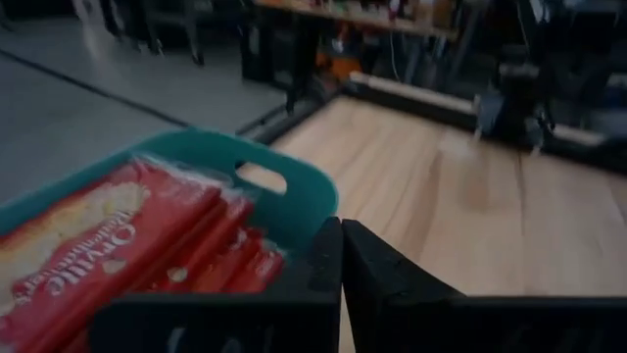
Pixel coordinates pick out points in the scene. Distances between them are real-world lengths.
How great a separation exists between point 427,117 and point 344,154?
27.0 centimetres

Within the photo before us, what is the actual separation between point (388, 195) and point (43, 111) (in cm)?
279.6

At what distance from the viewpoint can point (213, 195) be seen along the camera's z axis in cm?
22.9

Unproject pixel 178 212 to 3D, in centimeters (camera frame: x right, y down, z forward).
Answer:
(-9.1, 2.2, 21.1)

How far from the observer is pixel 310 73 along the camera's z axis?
3051 mm

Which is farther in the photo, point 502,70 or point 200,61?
point 200,61

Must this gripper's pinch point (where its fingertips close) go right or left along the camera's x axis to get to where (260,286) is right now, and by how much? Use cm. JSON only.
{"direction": "left", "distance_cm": 5.0}

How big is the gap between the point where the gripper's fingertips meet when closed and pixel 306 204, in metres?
0.184

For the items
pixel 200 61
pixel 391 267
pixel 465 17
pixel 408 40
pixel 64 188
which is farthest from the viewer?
pixel 200 61

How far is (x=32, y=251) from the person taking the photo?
18.3 cm

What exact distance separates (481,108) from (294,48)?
2423 mm

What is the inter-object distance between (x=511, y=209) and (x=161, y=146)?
0.457 metres

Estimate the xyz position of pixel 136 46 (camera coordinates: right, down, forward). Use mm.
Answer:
(-2115, -1564, 3711)

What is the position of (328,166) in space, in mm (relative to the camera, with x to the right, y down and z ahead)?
(20, -20, 485)

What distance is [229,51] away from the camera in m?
3.869

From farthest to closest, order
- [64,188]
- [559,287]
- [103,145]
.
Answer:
1. [103,145]
2. [559,287]
3. [64,188]

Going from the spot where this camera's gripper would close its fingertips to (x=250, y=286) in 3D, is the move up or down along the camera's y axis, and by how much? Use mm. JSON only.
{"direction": "down", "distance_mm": 59}

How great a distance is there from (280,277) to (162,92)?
10.224 feet

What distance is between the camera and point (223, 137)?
12.08 inches

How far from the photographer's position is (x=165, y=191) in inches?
8.77

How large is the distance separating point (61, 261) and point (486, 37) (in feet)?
9.298

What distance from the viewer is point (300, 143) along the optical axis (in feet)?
1.741

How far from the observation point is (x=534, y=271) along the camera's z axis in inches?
14.16

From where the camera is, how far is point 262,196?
320 mm

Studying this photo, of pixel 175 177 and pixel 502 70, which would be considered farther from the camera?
pixel 502 70

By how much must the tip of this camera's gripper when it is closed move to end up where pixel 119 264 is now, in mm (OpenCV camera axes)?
(-123, 30, 71)
